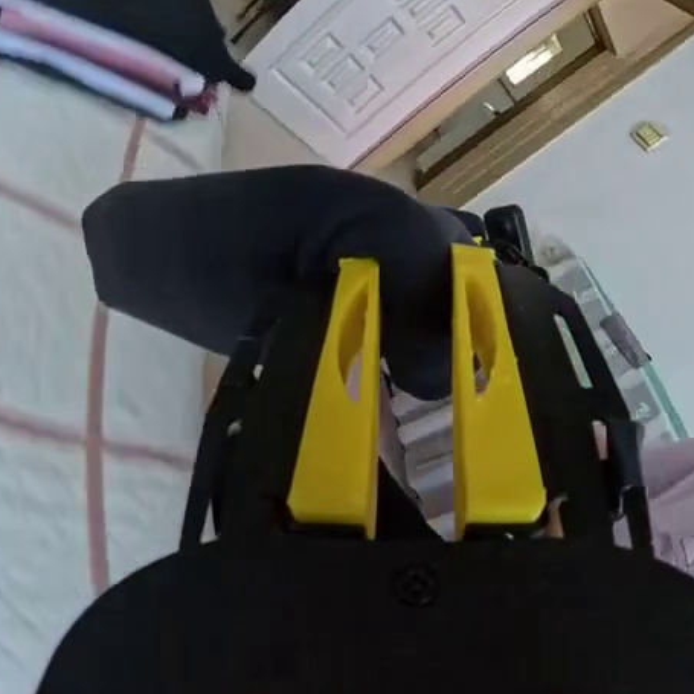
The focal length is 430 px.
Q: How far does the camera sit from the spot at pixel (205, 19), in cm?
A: 44.1 cm
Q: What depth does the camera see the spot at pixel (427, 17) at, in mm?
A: 1642 mm
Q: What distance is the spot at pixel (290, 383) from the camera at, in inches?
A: 3.4 in
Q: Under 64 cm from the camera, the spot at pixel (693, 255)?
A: no
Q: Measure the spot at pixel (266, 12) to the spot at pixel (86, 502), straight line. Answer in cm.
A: 288.3 cm
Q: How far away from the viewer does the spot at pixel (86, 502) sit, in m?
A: 0.256 m
